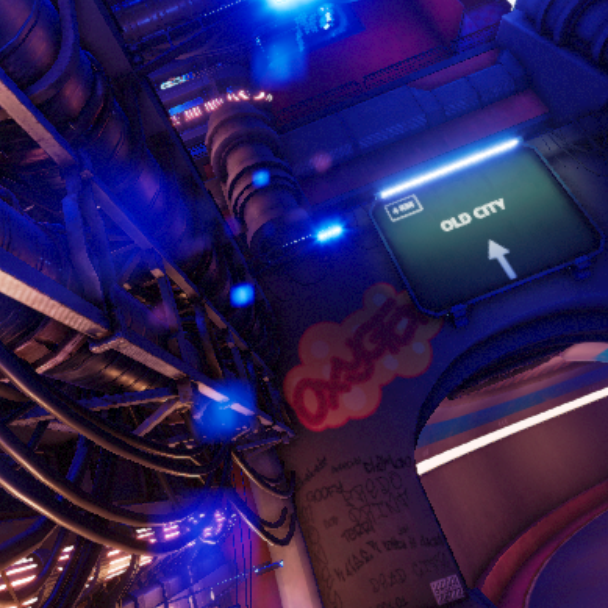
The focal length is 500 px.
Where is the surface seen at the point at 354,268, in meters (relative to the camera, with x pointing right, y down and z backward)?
(2.07, -1.69, -21.85)

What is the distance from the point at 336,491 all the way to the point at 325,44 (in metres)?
34.4

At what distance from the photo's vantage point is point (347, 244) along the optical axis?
22202mm

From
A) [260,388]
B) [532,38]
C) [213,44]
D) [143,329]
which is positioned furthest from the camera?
[213,44]

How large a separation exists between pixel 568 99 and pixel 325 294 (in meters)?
14.9

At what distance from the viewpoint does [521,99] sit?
25784mm

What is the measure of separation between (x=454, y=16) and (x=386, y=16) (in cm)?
692

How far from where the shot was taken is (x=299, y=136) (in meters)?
25.8

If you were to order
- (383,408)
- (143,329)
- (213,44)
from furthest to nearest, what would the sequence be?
(213,44), (383,408), (143,329)

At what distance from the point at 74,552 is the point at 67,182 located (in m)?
3.75

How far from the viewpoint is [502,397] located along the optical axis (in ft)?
159

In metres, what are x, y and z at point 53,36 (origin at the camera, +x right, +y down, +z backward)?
(-2.75, -2.94, -4.88)

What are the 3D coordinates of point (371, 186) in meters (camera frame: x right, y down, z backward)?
(3.35, -6.09, -25.27)

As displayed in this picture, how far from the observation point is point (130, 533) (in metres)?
11.9

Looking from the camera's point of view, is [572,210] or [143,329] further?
[572,210]

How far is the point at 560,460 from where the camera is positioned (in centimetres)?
5256

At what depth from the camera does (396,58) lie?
3771 centimetres

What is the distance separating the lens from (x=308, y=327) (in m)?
21.3

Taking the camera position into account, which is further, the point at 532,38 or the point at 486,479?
the point at 486,479

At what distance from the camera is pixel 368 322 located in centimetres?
2112

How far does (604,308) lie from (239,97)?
2764 centimetres

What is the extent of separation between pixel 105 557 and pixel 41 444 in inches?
110
